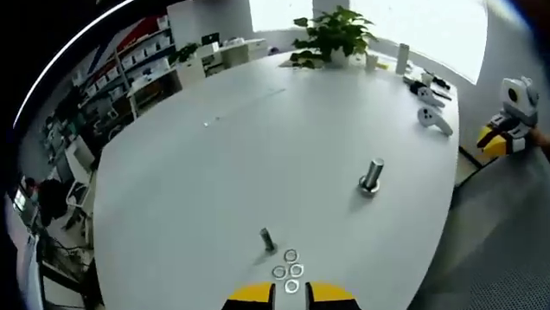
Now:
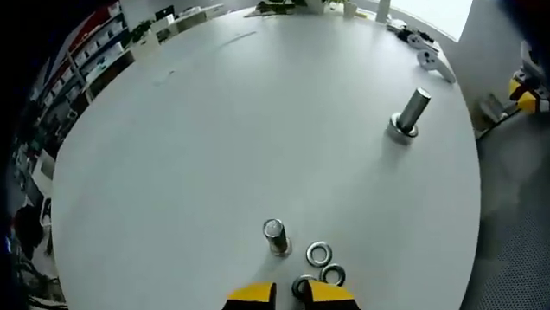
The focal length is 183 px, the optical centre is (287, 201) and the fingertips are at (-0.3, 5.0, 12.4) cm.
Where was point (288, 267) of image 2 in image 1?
[272, 261]
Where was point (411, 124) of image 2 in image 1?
[373, 184]
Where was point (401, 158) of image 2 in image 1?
[363, 207]
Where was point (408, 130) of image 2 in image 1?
[372, 188]
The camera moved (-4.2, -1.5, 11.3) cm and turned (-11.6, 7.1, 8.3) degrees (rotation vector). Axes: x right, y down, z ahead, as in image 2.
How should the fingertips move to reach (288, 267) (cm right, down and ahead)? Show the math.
Match in image 1: (272, 261)
Lens distortion: small
Corrected for the turn = (272, 261) rotated by (11.6, -7.1, -8.3) degrees = (256, 226)
Shift in y = 226 - 267 = -41 px
Pixels from centre = 226 - 201 = 25 px
Depth = (focal length * move down - pixels from centre * move ahead) / shift = (183 * (-1.5) - 25 * 11.3) / (-41) = (-274.5 - 282.5) / (-41) = -557 / (-41) = 13.6 cm
Right of the camera ~ 0.1 cm
Down from the camera ~ 5.2 cm
From the fingertips = (right, down, depth) - fingertips = (0.1, 5.2, 13.6) - (-0.3, 5.0, 12.4) = (0.4, 0.2, 1.2) cm
Is that point where the fingertips would close? maybe
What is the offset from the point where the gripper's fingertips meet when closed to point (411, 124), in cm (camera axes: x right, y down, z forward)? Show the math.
Match in image 1: (373, 184)
Lens distortion: too large to triangulate
Depth by eye ~ 14.9 cm
Right of the camera ~ 13.2 cm
Down from the camera ~ -8.2 cm
From the fingertips = (right, down, depth) - fingertips = (13.2, -8.2, 14.9) - (-0.3, 5.0, 12.4) = (13.5, -13.2, 2.5) cm
Is that point where the fingertips would close? no
